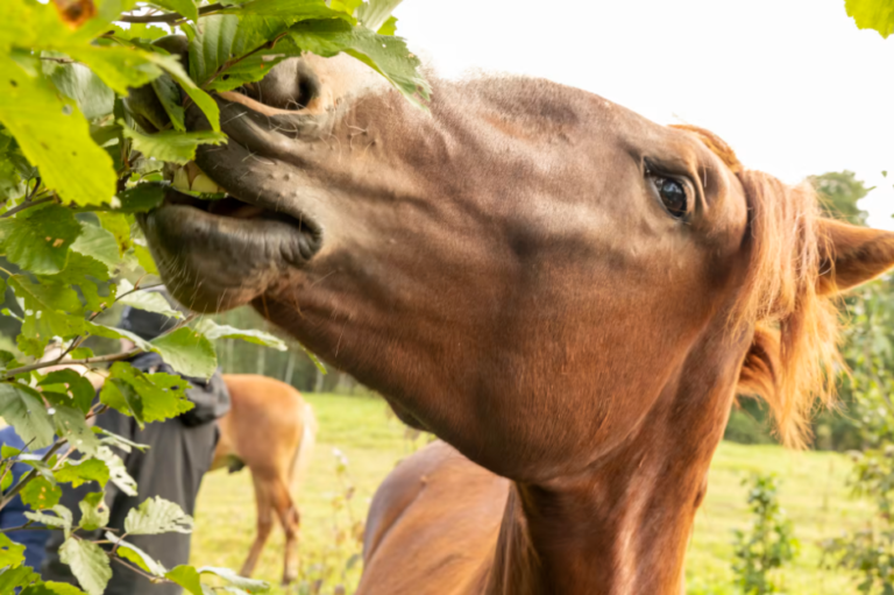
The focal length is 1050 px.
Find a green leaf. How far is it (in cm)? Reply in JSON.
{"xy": [364, 51], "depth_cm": 70.6}
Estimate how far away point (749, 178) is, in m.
0.90
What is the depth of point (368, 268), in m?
0.79
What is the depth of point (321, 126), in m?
0.76
